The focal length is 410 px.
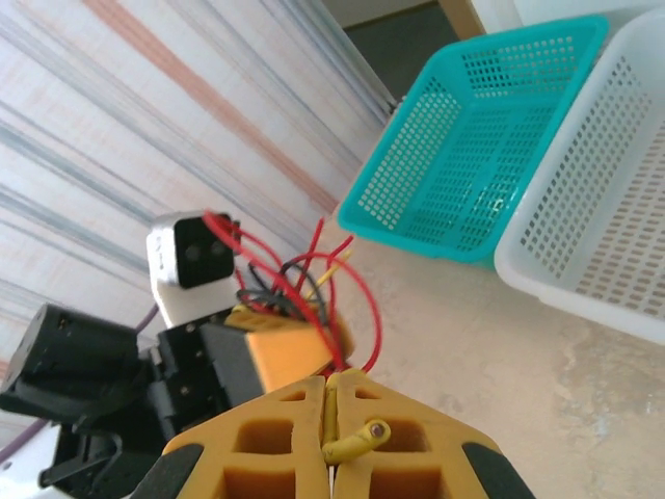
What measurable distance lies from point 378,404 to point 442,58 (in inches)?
27.20

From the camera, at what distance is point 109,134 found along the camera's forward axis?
617 mm

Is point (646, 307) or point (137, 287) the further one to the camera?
point (137, 287)

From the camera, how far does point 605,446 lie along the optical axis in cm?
36.7

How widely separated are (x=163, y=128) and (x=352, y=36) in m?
3.032

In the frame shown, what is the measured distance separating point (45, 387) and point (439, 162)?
60.4 centimetres

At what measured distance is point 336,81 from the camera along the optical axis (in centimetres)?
82.9

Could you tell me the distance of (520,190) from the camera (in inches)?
16.93

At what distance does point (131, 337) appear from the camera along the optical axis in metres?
0.274

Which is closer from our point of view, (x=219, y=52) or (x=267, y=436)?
(x=267, y=436)

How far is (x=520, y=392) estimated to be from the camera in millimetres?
434

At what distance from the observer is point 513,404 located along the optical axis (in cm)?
43.2

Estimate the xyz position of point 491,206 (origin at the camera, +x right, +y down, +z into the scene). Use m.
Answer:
(0.227, -0.057, 0.571)

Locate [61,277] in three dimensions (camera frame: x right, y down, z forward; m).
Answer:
(-0.411, 0.046, 0.622)

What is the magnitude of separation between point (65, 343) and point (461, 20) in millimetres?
732

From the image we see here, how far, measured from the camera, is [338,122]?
854 mm

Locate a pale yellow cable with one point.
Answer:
[353,442]

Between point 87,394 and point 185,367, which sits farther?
point 87,394
